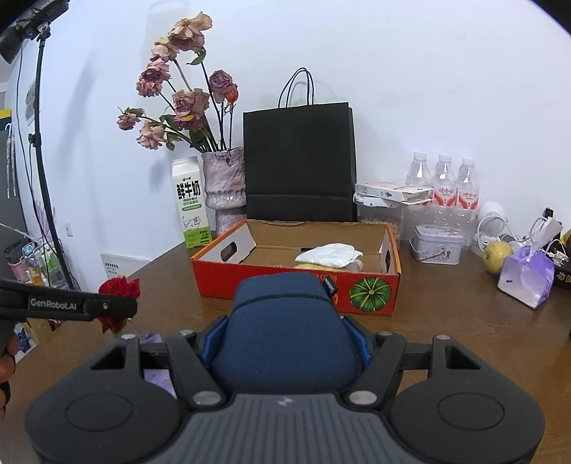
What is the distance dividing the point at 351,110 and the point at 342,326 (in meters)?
0.509

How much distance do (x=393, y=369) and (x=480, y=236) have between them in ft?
2.049

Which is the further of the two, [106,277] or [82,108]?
[106,277]

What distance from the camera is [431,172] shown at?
21.38 inches

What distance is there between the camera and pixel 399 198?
0.471m

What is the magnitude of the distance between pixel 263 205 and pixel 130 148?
64.5cm

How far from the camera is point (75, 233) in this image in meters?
1.195

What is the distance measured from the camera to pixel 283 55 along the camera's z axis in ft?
1.770

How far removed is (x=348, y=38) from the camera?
1.536 feet

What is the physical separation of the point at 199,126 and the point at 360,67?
40.6 cm

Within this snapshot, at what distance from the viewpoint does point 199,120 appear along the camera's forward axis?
50.8 cm

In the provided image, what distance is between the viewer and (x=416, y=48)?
0.423 m

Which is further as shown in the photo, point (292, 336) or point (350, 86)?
point (350, 86)

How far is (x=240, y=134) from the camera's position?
67.5cm

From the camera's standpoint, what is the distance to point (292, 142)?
53.3 cm

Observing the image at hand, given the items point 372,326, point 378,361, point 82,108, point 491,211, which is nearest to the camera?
point 378,361

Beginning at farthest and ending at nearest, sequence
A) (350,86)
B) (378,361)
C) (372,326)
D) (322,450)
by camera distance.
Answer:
(350,86)
(372,326)
(378,361)
(322,450)

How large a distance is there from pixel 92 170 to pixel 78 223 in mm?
393

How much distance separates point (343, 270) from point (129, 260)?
1.044m

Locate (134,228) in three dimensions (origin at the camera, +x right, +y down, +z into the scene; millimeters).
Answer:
(-628, -119, 972)

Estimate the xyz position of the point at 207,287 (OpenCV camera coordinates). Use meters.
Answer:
(-0.133, 0.052, 0.436)

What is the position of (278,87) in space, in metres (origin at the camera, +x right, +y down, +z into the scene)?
(-0.019, -0.437, 0.584)

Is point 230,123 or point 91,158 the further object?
point 91,158
